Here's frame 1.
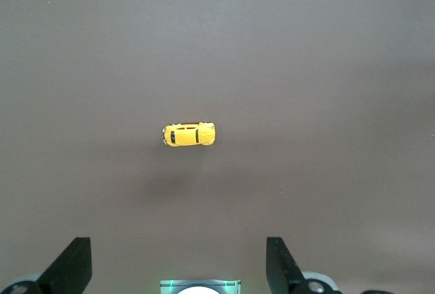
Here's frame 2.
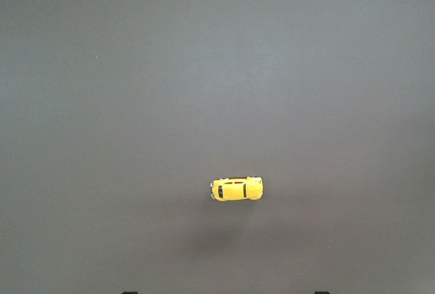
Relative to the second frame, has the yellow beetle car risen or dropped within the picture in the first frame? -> Risen.
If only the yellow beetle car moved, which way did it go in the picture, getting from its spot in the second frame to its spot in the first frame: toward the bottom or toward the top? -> Toward the top.
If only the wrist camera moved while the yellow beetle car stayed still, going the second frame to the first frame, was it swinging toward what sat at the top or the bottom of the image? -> The bottom.
